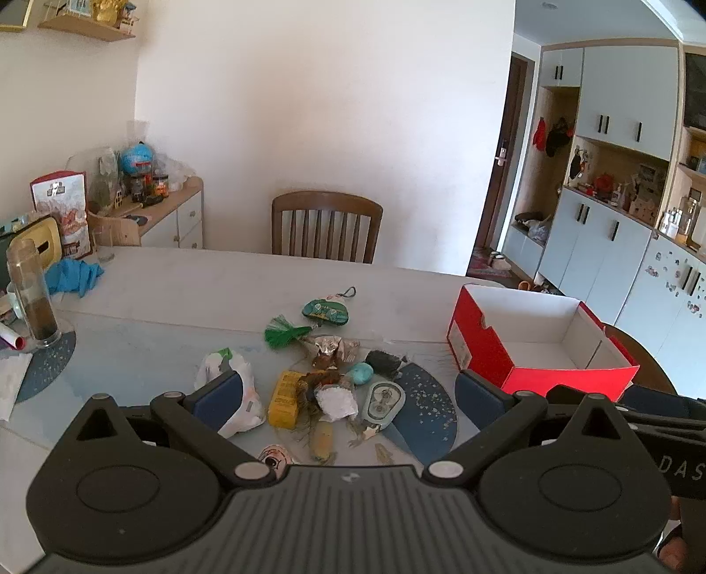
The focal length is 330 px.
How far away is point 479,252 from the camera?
3.24 meters

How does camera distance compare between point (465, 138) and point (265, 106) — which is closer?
point (265, 106)

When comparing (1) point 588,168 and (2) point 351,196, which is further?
(1) point 588,168

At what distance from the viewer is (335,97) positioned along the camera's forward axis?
3.880ft

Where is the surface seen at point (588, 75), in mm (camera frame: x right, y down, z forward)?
(1925, -1771, 1690)

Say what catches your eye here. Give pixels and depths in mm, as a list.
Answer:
- yellow carton [285,400]: 376 mm
- green tassel [285,332]: 517 mm
- turquoise stone [363,373]: 454 mm

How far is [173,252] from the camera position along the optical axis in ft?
2.47

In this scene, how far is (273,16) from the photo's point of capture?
965mm

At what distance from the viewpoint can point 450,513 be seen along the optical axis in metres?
0.05

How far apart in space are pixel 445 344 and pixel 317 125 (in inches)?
42.14

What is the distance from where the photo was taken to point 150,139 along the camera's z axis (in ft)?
3.79

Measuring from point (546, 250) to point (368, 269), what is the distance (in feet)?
7.95

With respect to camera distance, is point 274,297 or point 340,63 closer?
point 274,297

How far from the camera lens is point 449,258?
160.9cm

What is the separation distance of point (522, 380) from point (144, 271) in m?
0.76

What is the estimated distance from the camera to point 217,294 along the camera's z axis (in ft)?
2.02

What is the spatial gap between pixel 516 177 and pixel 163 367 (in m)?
3.33

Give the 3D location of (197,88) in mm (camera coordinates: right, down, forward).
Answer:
(-636, -861, 1085)
